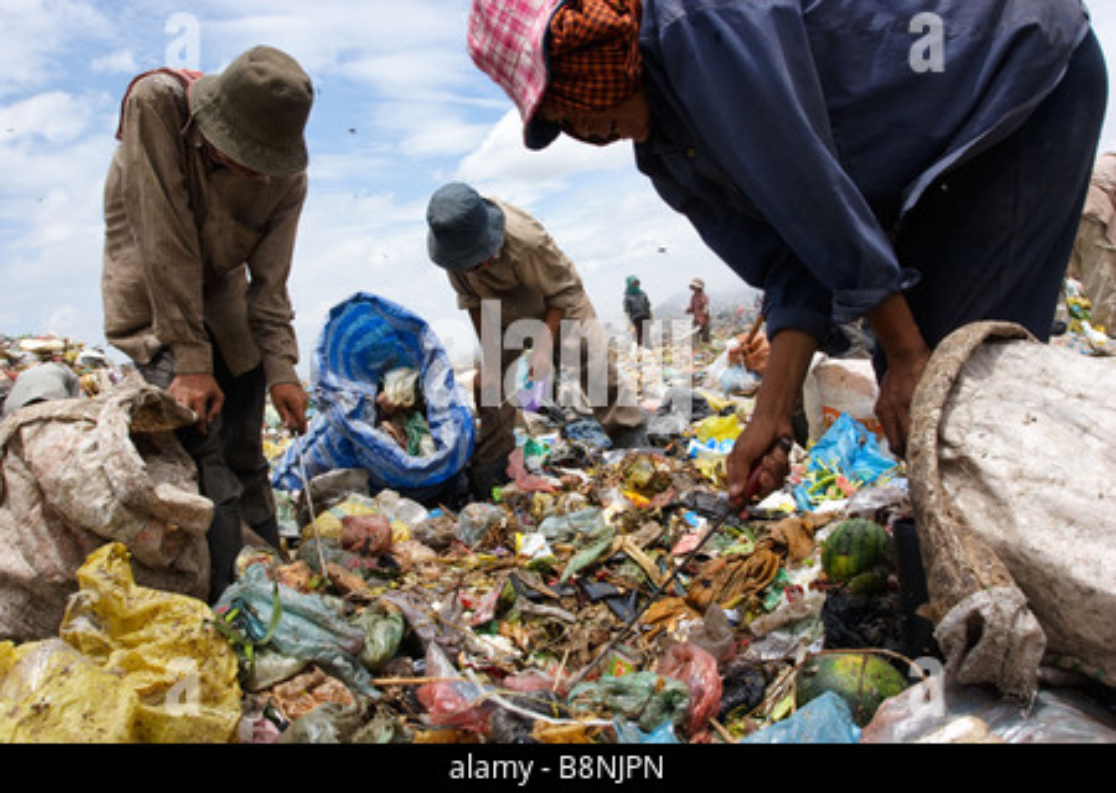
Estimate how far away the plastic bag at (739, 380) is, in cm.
674.6
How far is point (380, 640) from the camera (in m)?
2.357
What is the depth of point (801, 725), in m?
1.591
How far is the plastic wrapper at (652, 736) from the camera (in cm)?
175.2
